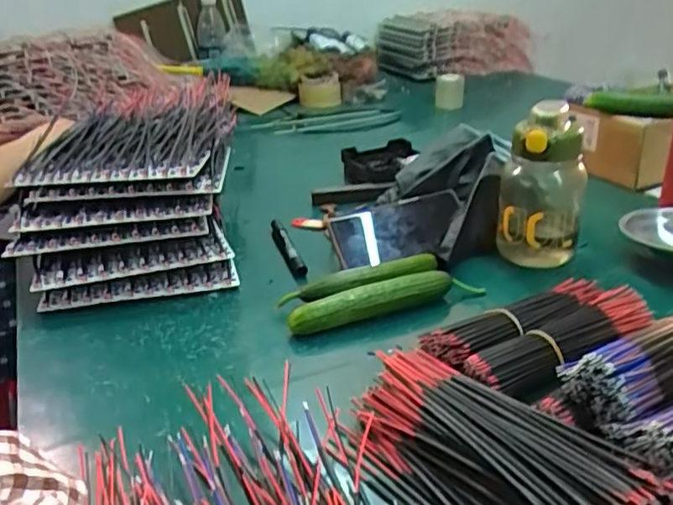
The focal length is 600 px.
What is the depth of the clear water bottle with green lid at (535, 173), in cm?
65.6
